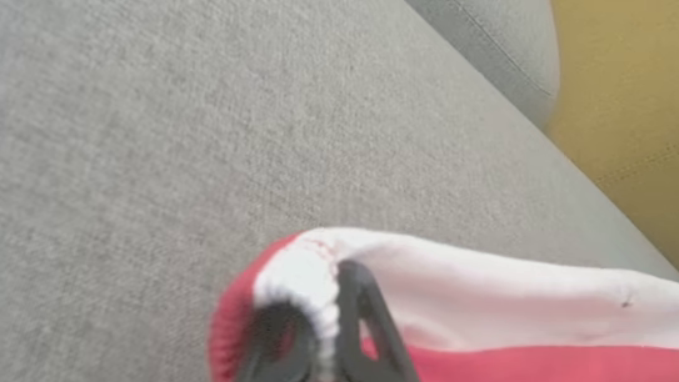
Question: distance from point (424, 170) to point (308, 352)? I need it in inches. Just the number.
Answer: 6.2

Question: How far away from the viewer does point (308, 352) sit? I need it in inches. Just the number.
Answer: 3.2

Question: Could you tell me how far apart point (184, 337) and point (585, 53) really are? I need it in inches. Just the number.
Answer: 26.5

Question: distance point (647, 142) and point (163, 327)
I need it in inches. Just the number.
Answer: 23.6

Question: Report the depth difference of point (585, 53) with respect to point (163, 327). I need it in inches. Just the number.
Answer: 22.6

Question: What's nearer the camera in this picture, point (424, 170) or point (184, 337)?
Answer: point (184, 337)

